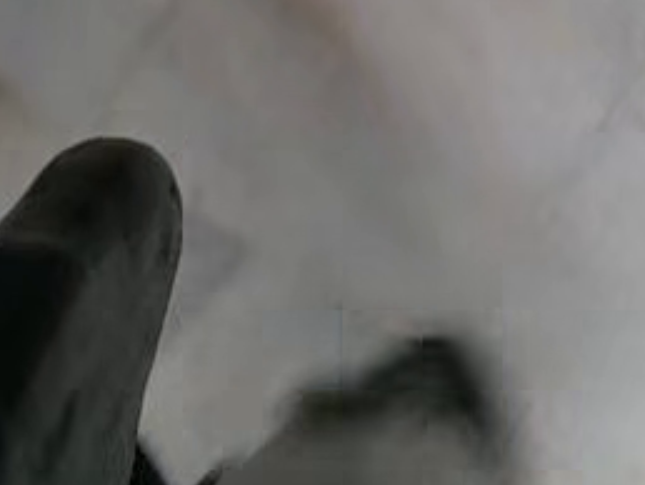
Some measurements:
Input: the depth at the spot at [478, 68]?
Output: 60.4 cm.
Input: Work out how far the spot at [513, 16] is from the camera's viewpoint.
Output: 59.6 cm.
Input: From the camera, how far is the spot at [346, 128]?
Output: 62.5 cm.
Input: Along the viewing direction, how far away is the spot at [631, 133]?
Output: 58.9 cm.
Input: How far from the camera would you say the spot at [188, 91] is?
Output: 64.6 cm.
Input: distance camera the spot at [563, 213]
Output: 60.1 cm.
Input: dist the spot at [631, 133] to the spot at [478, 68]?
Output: 9.8 cm.
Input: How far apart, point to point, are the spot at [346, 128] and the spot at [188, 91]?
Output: 10.7 cm.
